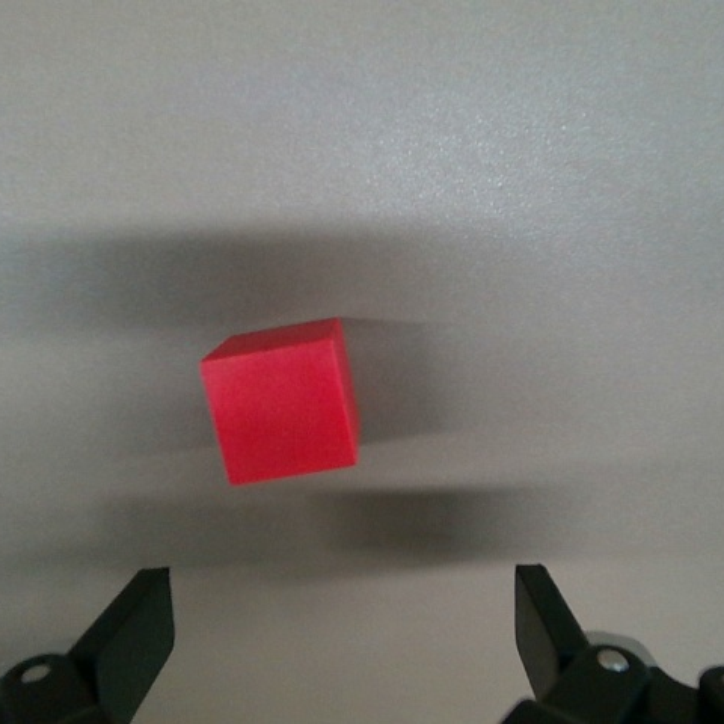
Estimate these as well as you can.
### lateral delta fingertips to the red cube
left: 0.6 in

